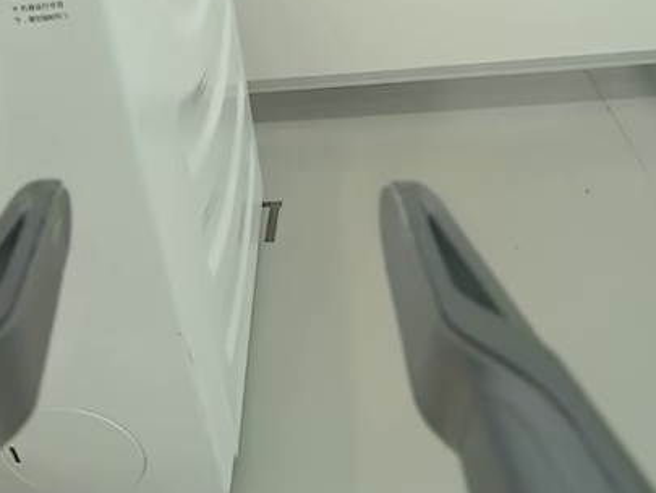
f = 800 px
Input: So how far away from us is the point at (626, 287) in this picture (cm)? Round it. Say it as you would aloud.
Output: Eighty-three centimetres.
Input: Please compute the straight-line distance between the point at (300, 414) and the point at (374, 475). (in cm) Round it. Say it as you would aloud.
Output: Nine centimetres.
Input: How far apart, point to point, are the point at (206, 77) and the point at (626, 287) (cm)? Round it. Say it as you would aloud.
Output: Forty-seven centimetres.
